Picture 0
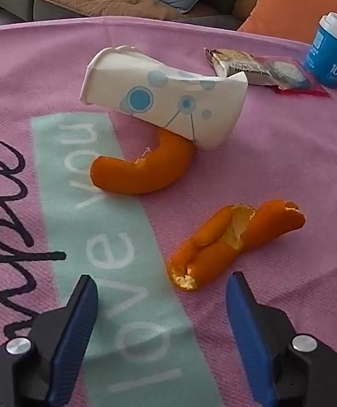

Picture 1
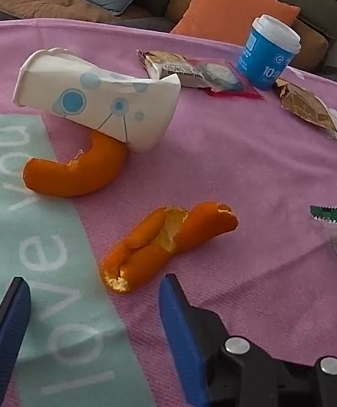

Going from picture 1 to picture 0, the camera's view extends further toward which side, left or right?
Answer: left
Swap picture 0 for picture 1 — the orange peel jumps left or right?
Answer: left
